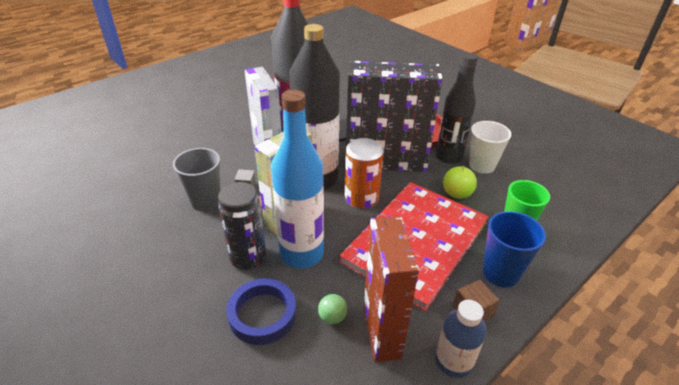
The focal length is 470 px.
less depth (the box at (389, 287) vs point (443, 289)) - The box at (389, 287).
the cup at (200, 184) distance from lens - 32.7 inches.
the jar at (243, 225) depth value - 27.8 inches.
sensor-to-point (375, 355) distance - 25.4 inches.
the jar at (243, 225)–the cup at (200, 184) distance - 6.8 inches.
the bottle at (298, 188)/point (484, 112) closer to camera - The bottle at (298, 188).
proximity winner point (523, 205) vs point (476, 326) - Point (476, 326).
